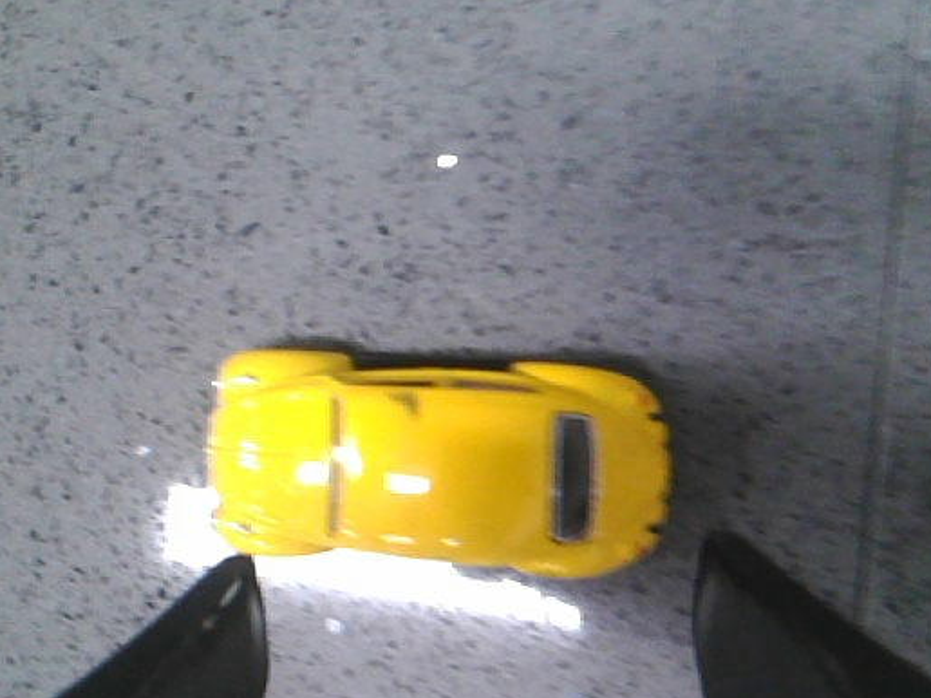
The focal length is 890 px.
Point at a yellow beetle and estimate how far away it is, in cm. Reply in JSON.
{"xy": [532, 469], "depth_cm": 18.0}
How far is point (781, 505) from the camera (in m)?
0.204
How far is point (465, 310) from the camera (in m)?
0.216
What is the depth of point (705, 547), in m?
0.112
